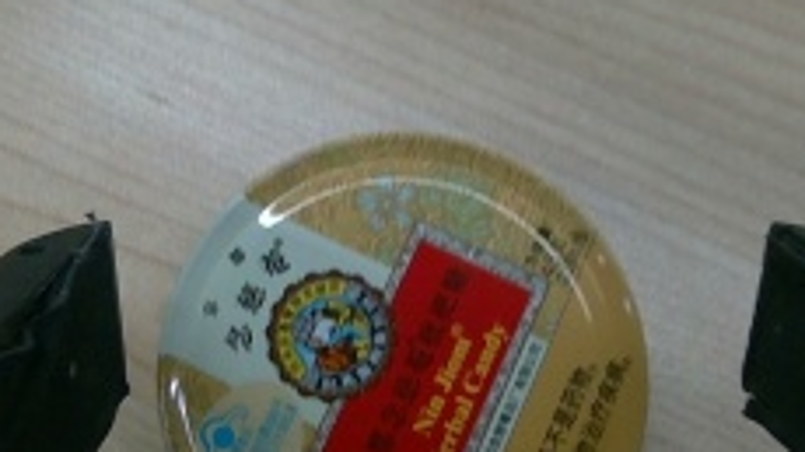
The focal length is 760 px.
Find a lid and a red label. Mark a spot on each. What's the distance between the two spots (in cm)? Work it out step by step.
Lid: pixel (400, 369), depth: about 10.5 cm
Red label: pixel (397, 446), depth: about 10.3 cm
Gap in the image plane: about 1.0 cm
Depth gap = 10.5 - 10.3 = 0.2 cm
Distance = sqrt(gap in the image plane^2 + depth gap^2) = sqrt(1.0^2 + 0.2^2) = 1.0 cm
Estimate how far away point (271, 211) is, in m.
0.11
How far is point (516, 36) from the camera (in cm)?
14.7
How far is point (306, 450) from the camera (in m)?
0.10
